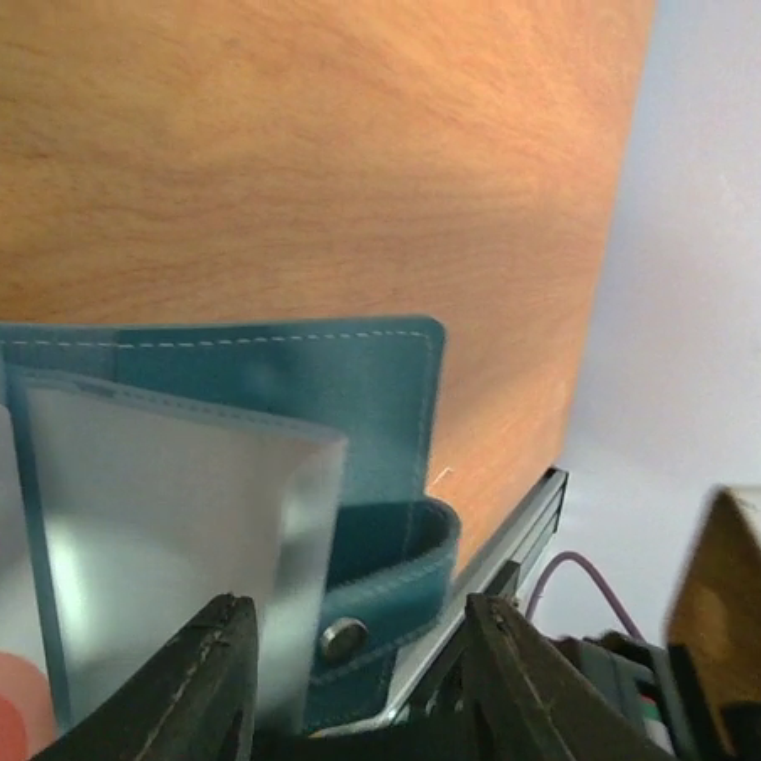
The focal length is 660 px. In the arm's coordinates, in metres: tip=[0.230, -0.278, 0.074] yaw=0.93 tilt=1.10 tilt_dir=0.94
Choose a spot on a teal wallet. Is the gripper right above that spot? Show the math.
Teal wallet: at (374, 576)
Going straight down, the gripper lands at: (361, 632)
Gap right in the picture ≈ 0.024 m
Gap up in the picture ≈ -0.012 m (measured in the arm's xy plane; from this camera angle, the point appears above the landing spot)
Picture right, in the arm's axes = (cos(yaw), sin(yaw)) = (cos(0.93), sin(0.93)) = (0.598, 0.802)
Picture up, in the arm's axes = (-sin(yaw), cos(yaw)) = (-0.802, 0.598)
Move = gap right × picture right + gap up × picture up = 0.024 × (0.598, 0.802) + (-0.012) × (-0.802, 0.598) = (0.024, 0.012) m
Goal = tip + move = (0.230, -0.278) + (0.024, 0.012) = (0.254, -0.266) m
Distance to move = √(0.024² + 0.012²) = 0.027 m
Lined up (within 0.02 m)? 0.027 ≥ 0.02, so no
